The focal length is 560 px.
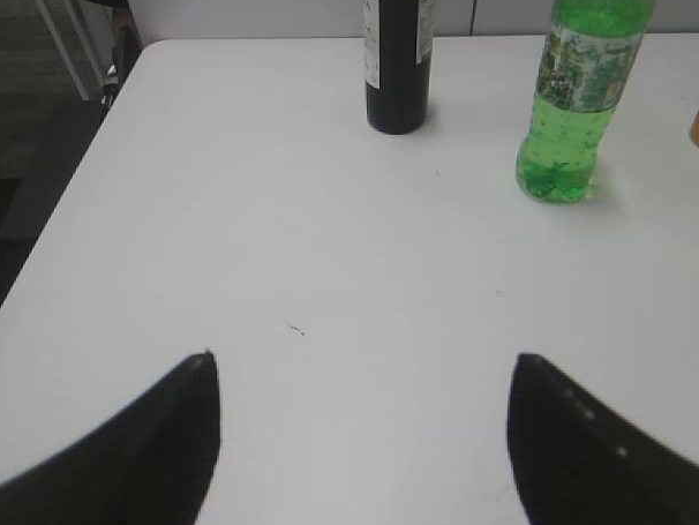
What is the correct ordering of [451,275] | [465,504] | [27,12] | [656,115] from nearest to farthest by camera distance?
1. [465,504]
2. [451,275]
3. [656,115]
4. [27,12]

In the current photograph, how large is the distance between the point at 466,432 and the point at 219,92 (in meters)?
0.402

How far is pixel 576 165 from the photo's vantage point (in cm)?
42.3

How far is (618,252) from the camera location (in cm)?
42.6

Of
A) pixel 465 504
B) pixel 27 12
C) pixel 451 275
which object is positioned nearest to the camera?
pixel 465 504

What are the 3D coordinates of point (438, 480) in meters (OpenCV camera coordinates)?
(0.049, 0.120, 0.317)

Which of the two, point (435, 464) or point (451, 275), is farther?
point (451, 275)

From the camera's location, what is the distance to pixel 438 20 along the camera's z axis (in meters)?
0.634

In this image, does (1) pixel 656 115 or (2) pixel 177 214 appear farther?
(1) pixel 656 115

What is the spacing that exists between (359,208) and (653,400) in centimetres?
24.3

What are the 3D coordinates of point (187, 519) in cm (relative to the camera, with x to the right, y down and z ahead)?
(-2.9, 4.6, 10.3)

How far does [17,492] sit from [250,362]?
296 mm

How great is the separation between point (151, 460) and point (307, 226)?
1.184ft

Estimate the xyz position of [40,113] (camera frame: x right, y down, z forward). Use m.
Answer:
(-0.952, -0.460, 1.755)

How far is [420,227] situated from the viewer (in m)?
0.442

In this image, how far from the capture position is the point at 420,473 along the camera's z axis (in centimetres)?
32.0

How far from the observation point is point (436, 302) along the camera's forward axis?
39.5 cm

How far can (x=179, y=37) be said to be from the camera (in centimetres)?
63.9

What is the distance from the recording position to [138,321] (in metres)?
0.384

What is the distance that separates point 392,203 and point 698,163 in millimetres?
273

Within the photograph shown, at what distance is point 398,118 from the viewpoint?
0.506 m

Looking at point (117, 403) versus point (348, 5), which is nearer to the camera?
point (117, 403)

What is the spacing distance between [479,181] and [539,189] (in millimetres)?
51
